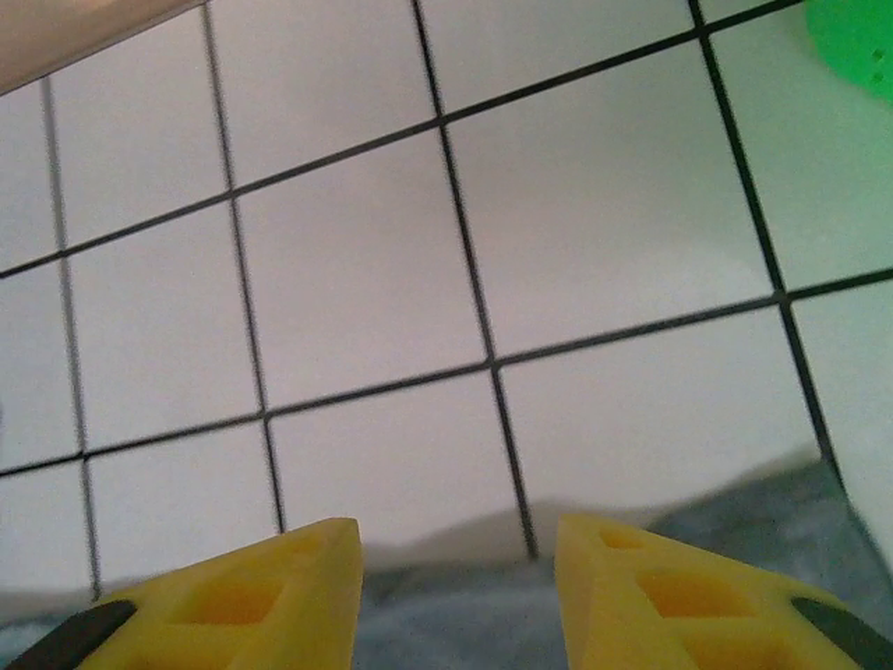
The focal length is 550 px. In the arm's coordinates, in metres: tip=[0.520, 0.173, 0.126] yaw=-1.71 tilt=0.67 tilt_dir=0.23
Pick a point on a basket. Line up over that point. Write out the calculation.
Basket: at (854, 35)
Spot straight below the gripper: (542, 480)
Error right in the picture ≈ 0.104 m
Error up in the picture ≈ 0.135 m
Picture right, in the arm's axes = (cos(yaw), sin(yaw)) = (cos(-1.71), sin(-1.71)) = (-0.139, -0.990)
Picture up, in the arm's axes = (-sin(yaw), cos(yaw)) = (0.990, -0.139)
Move = error right * picture right + error up * picture up = 0.104 * (-0.139, -0.990) + 0.135 * (0.990, -0.139) = (0.119, -0.122) m
Goal = tip + move = (0.520, 0.173) + (0.119, -0.122) = (0.639, 0.051) m
Length of the move = sqrt(0.119^2 + (-0.122)^2) = 0.170 m
Lined up already (within 0.02 m)? 0.170 >= 0.02, so no
